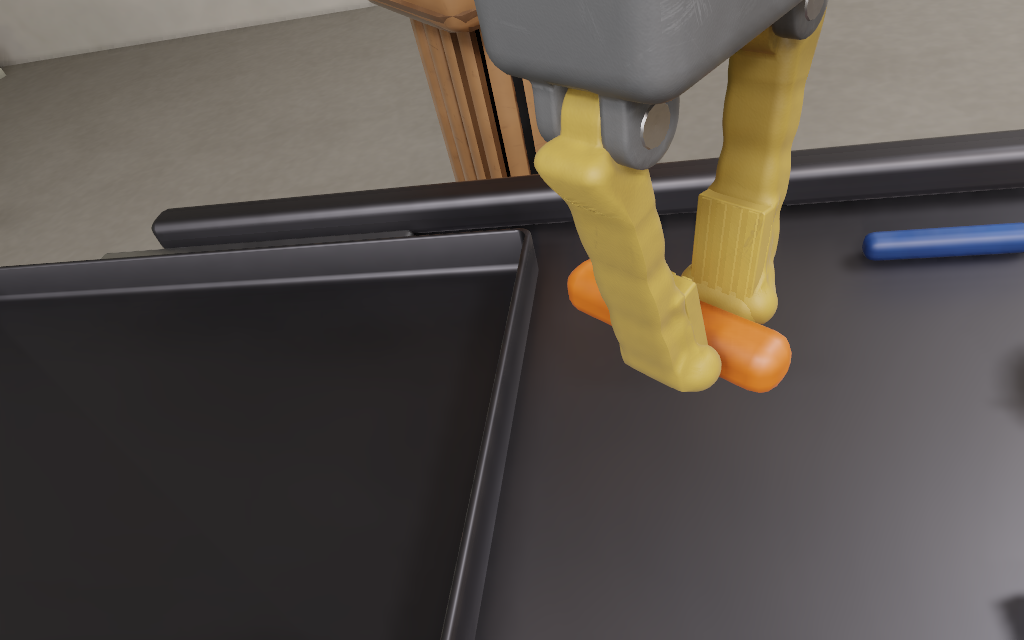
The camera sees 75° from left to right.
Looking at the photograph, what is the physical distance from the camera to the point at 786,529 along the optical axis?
0.335 metres

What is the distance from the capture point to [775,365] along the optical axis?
19.1cm

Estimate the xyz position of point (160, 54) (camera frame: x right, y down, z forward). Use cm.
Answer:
(-205.5, -155.2, 392.4)

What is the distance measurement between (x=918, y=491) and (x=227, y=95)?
349.5 cm

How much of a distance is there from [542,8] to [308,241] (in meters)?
0.508

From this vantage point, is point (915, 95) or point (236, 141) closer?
point (915, 95)

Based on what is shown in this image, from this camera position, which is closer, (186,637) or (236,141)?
(186,637)

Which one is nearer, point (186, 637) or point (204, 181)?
point (186, 637)

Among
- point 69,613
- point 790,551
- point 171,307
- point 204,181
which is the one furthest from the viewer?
point 204,181

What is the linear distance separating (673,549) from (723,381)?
0.115 metres

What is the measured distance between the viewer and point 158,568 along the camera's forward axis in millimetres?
384

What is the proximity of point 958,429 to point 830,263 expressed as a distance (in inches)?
5.72

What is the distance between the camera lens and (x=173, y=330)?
546mm

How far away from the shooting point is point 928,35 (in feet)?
7.634

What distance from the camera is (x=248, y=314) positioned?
542 mm

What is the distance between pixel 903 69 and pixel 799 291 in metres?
2.211

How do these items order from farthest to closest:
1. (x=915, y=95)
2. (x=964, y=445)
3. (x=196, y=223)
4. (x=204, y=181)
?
(x=204, y=181), (x=915, y=95), (x=196, y=223), (x=964, y=445)

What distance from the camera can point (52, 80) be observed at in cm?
397.1

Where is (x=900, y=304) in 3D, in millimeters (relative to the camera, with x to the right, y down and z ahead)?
(246, -10, 424)

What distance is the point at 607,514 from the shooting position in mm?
360

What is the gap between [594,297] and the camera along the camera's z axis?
0.746ft

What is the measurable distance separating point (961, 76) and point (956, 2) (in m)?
0.584

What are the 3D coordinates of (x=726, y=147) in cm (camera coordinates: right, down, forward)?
(6.2, -5.0, 19.3)
